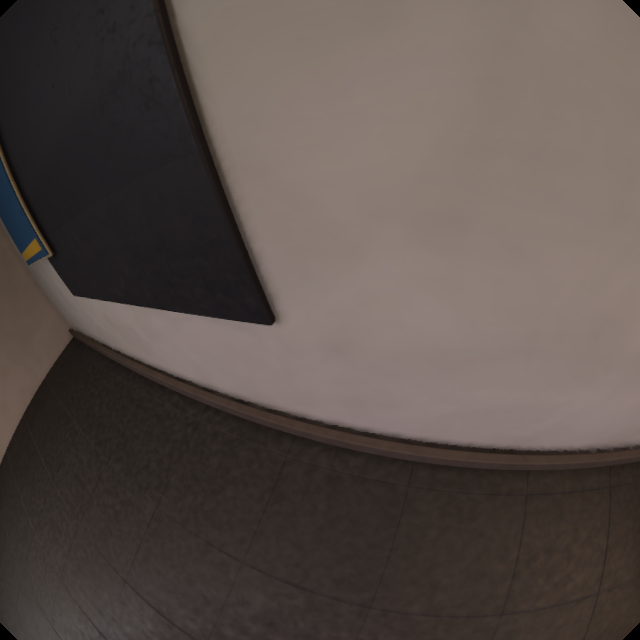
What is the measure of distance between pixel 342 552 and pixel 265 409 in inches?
32.66

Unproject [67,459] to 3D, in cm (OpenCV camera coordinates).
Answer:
(-206.1, 113.9, 123.7)

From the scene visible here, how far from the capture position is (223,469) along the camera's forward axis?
117.3cm

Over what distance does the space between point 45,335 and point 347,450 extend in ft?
12.155

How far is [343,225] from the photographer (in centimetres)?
43.0

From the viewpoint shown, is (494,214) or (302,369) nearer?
(494,214)

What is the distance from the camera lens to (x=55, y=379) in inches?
76.34

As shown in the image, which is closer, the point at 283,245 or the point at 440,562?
the point at 283,245

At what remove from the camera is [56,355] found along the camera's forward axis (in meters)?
2.201

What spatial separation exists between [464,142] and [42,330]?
405.2 cm

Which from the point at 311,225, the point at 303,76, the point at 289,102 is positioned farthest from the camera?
the point at 311,225

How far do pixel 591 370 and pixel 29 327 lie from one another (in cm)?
445.3

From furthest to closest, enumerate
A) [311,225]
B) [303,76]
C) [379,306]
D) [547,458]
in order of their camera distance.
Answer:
[547,458] → [379,306] → [311,225] → [303,76]

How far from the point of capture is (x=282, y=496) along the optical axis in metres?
1.043

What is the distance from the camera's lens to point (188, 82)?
0.281m

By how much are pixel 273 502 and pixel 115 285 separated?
1.182 meters

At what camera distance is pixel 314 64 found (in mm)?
239

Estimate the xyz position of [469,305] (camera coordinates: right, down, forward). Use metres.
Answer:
(0.289, -0.028, 0.457)

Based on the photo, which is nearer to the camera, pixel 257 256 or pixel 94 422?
pixel 257 256

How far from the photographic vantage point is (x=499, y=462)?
2.744 ft

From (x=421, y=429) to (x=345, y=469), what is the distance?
414 millimetres

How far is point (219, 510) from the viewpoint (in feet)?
3.323

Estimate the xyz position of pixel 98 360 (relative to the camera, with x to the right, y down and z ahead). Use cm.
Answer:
(-222.2, 40.6, 199.0)
